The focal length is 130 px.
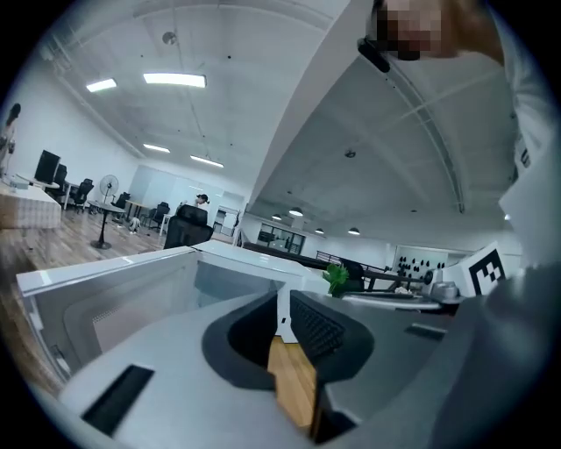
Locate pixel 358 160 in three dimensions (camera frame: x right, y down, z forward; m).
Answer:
(1.456, -1.224, 2.127)

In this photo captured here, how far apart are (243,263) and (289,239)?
4863 mm

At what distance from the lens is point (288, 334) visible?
369mm

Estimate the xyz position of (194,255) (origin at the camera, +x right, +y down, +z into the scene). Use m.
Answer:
(-0.225, 0.079, 0.301)

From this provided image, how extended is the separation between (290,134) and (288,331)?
5.038ft

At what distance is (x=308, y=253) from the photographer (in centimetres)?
527.5

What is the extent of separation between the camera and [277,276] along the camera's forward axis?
37.0cm

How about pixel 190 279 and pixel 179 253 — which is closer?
pixel 179 253

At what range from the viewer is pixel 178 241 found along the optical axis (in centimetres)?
111.5

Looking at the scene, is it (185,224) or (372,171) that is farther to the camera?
(372,171)

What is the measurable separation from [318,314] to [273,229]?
5.029 m

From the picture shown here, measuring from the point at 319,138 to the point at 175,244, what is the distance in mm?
2540

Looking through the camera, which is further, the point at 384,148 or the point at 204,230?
the point at 384,148

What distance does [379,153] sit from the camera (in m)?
1.827

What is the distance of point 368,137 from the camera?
1.632m

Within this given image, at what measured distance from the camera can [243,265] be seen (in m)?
0.345

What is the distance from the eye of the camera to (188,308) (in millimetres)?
319

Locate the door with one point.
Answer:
(105, 298)
